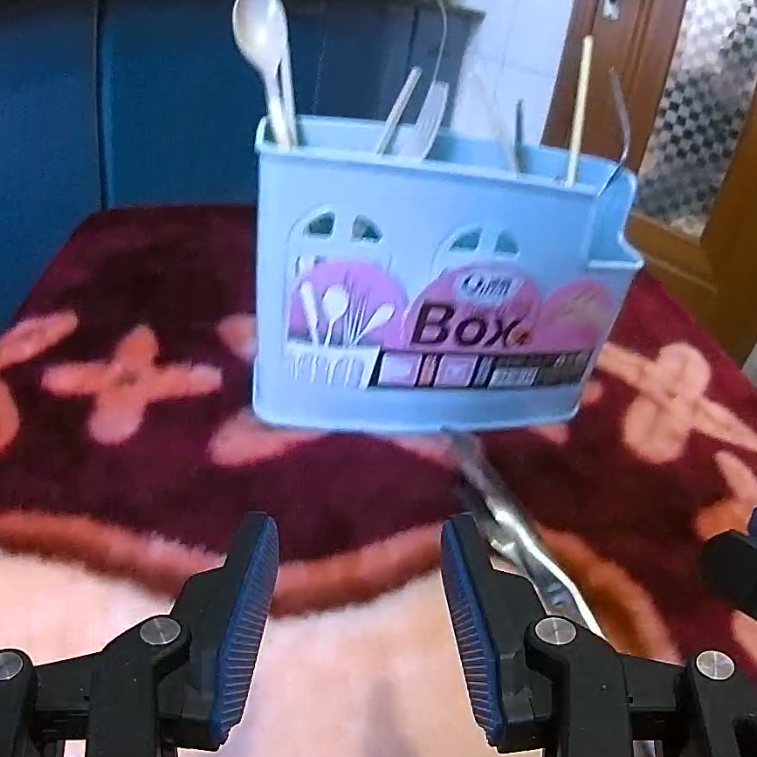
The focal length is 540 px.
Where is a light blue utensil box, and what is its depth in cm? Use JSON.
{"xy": [454, 289], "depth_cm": 22.4}
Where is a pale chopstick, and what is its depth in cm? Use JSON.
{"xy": [575, 147], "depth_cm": 25.1}
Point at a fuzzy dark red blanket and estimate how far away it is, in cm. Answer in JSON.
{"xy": [105, 454], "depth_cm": 23.4}
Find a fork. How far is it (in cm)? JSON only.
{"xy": [416, 142], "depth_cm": 22.5}
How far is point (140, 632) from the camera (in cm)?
7.5
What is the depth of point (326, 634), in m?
0.18
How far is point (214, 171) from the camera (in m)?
0.77
